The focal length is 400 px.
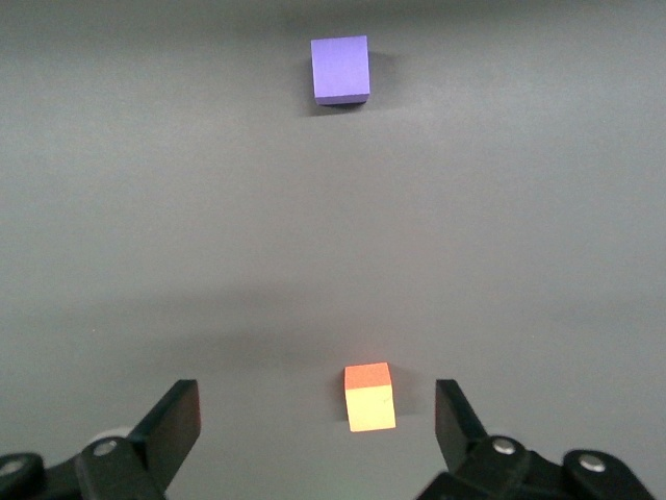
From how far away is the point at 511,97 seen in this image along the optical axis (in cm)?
48.9

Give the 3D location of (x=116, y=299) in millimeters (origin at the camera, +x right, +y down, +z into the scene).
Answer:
(-302, 66, 550)

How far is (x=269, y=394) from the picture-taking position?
1.889ft

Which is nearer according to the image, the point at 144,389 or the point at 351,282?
the point at 351,282

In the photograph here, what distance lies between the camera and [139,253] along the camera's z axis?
21.12 inches

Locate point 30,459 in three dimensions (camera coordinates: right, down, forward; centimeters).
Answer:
(-7.7, 5.2, 10.0)

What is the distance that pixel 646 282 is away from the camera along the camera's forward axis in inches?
20.98

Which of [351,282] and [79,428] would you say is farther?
[79,428]

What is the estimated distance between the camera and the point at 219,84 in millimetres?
492

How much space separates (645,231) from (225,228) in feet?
1.799

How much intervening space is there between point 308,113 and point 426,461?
20.52 inches

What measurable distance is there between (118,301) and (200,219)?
0.167 meters

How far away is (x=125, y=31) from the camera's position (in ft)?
1.579

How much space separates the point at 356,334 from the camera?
21.84 inches

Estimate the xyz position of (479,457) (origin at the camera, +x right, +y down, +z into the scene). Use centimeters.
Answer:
(3.7, 5.3, 10.4)

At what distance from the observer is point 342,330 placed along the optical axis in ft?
1.817

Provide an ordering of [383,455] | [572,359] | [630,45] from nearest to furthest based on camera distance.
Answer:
1. [630,45]
2. [572,359]
3. [383,455]

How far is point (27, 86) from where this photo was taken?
1.626ft

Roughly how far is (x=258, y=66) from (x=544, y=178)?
0.383 metres

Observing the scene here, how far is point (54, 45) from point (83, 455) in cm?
56.2

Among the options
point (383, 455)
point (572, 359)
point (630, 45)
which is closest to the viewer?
point (630, 45)

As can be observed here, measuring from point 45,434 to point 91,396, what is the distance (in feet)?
0.329

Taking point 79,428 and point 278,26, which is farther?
point 79,428
